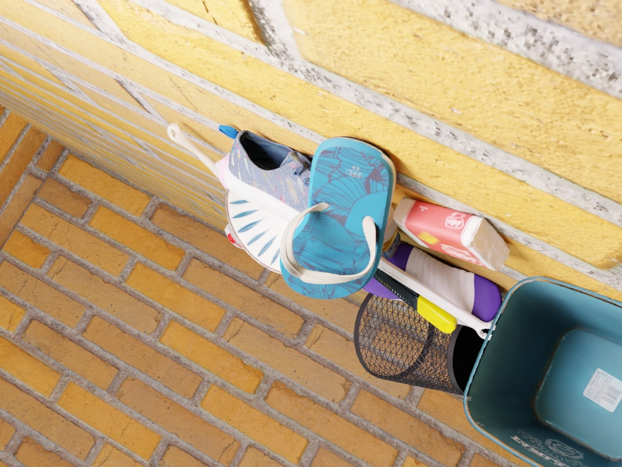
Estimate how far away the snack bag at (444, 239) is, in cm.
65.9
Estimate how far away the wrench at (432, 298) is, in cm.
83.1
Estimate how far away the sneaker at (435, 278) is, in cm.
95.1
